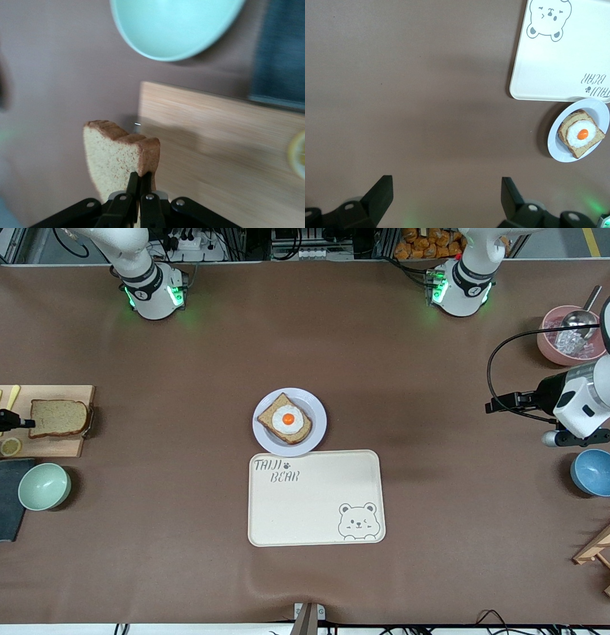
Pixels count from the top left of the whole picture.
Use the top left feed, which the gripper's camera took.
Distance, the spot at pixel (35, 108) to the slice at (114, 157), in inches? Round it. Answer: about 16 inches
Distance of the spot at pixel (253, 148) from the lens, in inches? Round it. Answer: about 7 inches
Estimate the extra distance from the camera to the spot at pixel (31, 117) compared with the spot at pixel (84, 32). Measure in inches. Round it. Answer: about 8 inches
